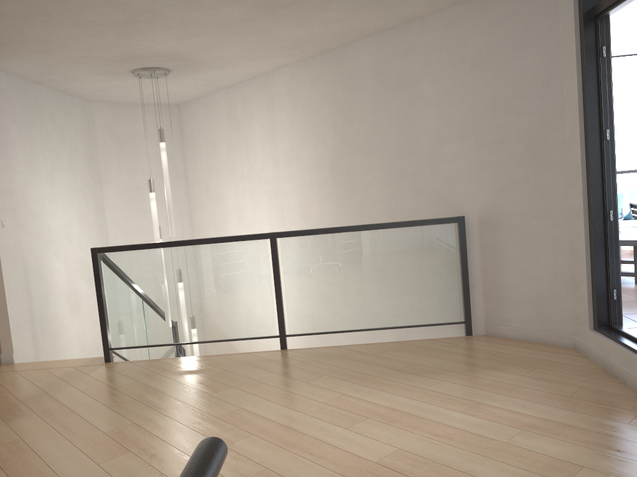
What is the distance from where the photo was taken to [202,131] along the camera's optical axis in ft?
24.5

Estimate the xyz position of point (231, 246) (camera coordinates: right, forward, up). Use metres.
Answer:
(-0.74, 4.64, -0.07)

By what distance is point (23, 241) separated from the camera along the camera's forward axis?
530 centimetres

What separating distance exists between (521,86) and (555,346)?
196cm

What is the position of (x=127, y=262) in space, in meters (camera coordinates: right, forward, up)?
(-1.62, 4.70, -0.20)

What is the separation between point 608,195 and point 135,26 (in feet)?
12.0

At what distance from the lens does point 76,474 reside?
2785 millimetres

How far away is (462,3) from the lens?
172 inches

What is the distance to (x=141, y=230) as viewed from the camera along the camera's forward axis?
24.5 ft

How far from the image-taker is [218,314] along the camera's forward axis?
470cm

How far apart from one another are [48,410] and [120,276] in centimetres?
131

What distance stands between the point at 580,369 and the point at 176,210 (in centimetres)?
576

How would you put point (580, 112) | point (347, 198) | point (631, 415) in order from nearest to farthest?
point (631, 415)
point (580, 112)
point (347, 198)

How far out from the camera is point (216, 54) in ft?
17.3

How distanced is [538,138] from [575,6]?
35.8 inches

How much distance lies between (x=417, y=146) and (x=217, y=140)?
3.25m

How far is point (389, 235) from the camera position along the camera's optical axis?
4.57 meters

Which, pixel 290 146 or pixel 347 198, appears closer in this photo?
pixel 347 198

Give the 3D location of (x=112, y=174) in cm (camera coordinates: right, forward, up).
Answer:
(-269, 721, 84)

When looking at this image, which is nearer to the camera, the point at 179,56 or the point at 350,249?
the point at 350,249

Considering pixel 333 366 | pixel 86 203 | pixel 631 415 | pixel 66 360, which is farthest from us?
pixel 86 203

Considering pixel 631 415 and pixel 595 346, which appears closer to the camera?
pixel 631 415

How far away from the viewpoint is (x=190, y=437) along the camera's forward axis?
10.2ft
